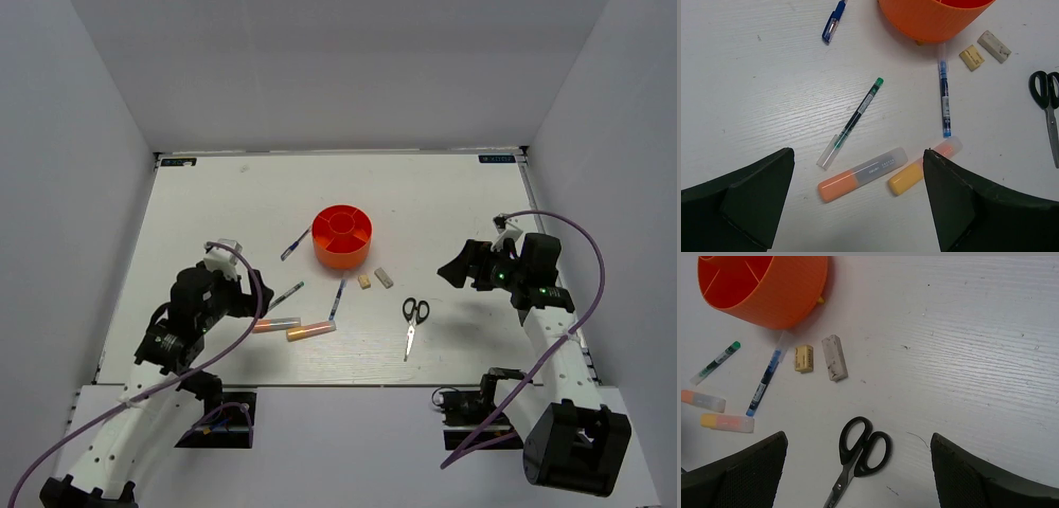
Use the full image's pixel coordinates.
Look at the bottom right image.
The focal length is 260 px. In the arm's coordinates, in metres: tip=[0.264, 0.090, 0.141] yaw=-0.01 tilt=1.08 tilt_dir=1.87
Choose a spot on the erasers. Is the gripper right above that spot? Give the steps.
Erasers: at (804, 358)
Where the gripper would land: (925, 439)
Offset right in the image ≈ -0.155 m
Offset up in the image ≈ 0.101 m
Image right, in the arm's axes = (cos(yaw), sin(yaw)) = (cos(-0.01), sin(-0.01)) = (1.000, -0.010)
Image up, in the arm's axes = (-sin(yaw), cos(yaw)) = (0.010, 1.000)
Move = offset right × image right + offset up × image up = -0.155 × (1.000, -0.010) + 0.101 × (0.010, 1.000) = (-0.154, 0.103) m
New position = tip + move = (0.264, 0.090) + (-0.154, 0.103) = (0.110, 0.193) m
Length of the move = √((-0.154)² + 0.103²) = 0.185 m
Lined up (within 0.02 m)? 0.185 ≥ 0.02, so no
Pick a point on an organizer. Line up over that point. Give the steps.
Organizer: at (764, 281)
Where the gripper would land: (925, 439)
Offset right in the image ≈ -0.137 m
Offset up in the image ≈ 0.157 m
Image right, in the arm's axes = (cos(yaw), sin(yaw)) = (cos(-0.01), sin(-0.01)) = (1.000, -0.010)
Image up, in the arm's axes = (-sin(yaw), cos(yaw)) = (0.010, 1.000)
Move = offset right × image right + offset up × image up = -0.137 × (1.000, -0.010) + 0.157 × (0.010, 1.000) = (-0.135, 0.158) m
New position = tip + move = (0.264, 0.090) + (-0.135, 0.158) = (0.129, 0.248) m
Length of the move = √((-0.135)² + 0.158²) = 0.208 m
Lined up to begin with (within 0.02 m)? 0.208 ≥ 0.02, so no
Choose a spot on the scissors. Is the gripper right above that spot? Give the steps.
Scissors: at (855, 462)
Where the gripper would land: (925, 439)
Offset right in the image ≈ -0.082 m
Offset up in the image ≈ -0.028 m
Image right, in the arm's axes = (cos(yaw), sin(yaw)) = (cos(-0.01), sin(-0.01)) = (1.000, -0.010)
Image up, in the arm's axes = (-sin(yaw), cos(yaw)) = (0.010, 1.000)
Move = offset right × image right + offset up × image up = -0.082 × (1.000, -0.010) + (-0.028) × (0.010, 1.000) = (-0.082, -0.027) m
New position = tip + move = (0.264, 0.090) + (-0.082, -0.027) = (0.182, 0.063) m
Length of the move = √((-0.082)² + (-0.027)²) = 0.086 m
Lined up (within 0.02 m)? 0.086 ≥ 0.02, so no
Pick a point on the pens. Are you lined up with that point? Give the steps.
Pens: at (765, 380)
Where the gripper would land: (925, 439)
Offset right in the image ≈ -0.236 m
Offset up in the image ≈ 0.083 m
Image right, in the arm's axes = (cos(yaw), sin(yaw)) = (cos(-0.01), sin(-0.01)) = (1.000, -0.010)
Image up, in the arm's axes = (-sin(yaw), cos(yaw)) = (0.010, 1.000)
Move = offset right × image right + offset up × image up = -0.236 × (1.000, -0.010) + 0.083 × (0.010, 1.000) = (-0.235, 0.085) m
New position = tip + move = (0.264, 0.090) + (-0.235, 0.085) = (0.029, 0.175) m
Length of the move = √((-0.235)² + 0.085²) = 0.250 m
Lined up (within 0.02 m)? 0.250 ≥ 0.02, so no
